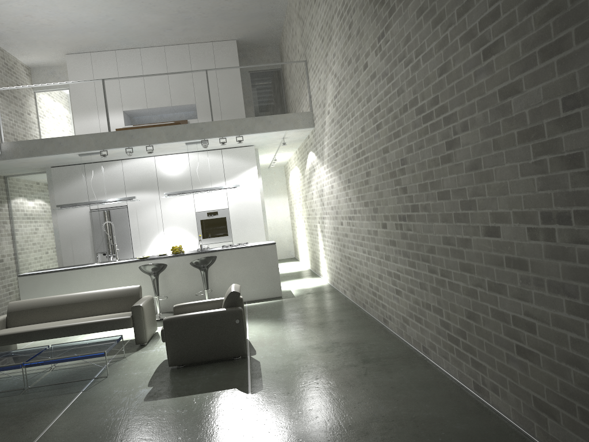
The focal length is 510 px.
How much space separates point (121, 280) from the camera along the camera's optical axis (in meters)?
8.78

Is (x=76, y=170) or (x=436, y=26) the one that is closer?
(x=436, y=26)

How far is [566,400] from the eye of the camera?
2601 millimetres

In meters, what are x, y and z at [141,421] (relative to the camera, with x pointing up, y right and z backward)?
(-1.56, -1.19, -3.97)

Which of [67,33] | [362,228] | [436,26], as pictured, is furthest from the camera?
[67,33]

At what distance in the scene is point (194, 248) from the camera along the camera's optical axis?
1077cm

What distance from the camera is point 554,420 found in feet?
8.95

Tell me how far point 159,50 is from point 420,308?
34.6 ft

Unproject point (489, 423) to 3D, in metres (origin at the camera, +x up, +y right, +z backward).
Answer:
(-1.28, 1.23, -3.23)

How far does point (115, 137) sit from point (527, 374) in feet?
26.4

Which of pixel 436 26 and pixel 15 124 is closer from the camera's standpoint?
pixel 436 26

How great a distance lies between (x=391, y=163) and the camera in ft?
16.5

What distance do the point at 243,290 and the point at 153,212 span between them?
301cm

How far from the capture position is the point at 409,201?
183 inches

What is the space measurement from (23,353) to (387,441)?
4455 millimetres

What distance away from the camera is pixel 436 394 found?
12.5 ft

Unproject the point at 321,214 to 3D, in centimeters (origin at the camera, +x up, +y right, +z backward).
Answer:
(12, 53, -994)

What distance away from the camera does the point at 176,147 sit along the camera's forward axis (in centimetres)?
995

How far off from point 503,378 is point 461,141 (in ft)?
5.13

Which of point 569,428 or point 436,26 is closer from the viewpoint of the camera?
point 569,428

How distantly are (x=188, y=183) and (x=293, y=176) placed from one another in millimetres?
4216

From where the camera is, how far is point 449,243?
3850 mm

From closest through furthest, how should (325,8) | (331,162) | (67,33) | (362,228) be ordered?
(362,228) < (325,8) < (331,162) < (67,33)
